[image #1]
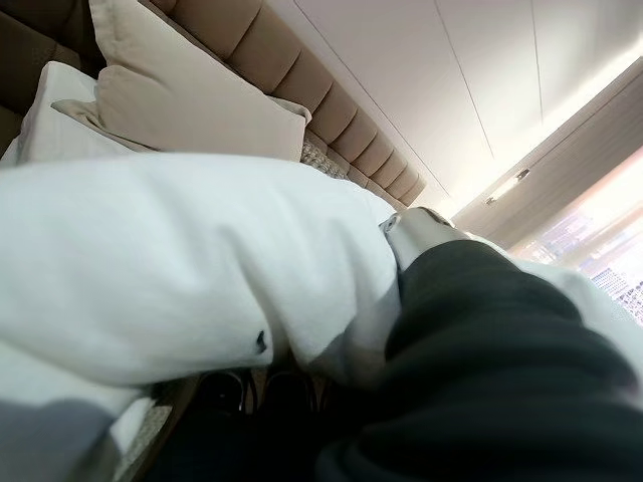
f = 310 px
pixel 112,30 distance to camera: 72.2 centimetres
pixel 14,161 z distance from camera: 52.1 centimetres
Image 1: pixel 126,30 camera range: 72.7 centimetres
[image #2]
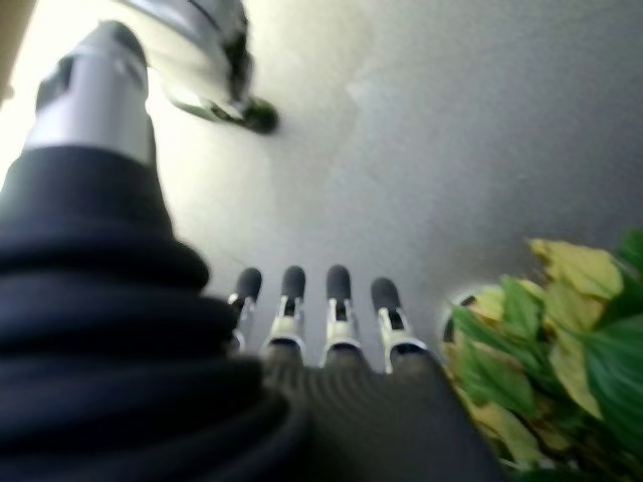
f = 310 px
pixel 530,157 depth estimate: 54.1 centimetres
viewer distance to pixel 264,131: 49.1 centimetres
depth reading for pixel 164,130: 47.0 centimetres
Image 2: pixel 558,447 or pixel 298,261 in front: pixel 558,447
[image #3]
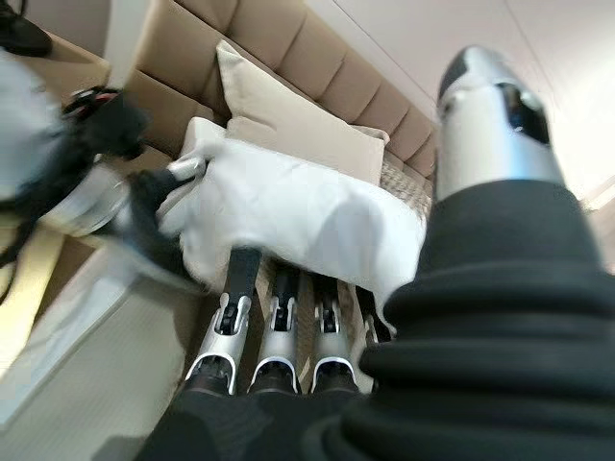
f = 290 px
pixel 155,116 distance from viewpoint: 93.2 centimetres
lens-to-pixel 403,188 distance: 127.3 centimetres
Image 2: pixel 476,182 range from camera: 53.8 centimetres
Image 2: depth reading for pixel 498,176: 54.0 centimetres
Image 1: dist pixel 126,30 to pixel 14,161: 42.4 centimetres
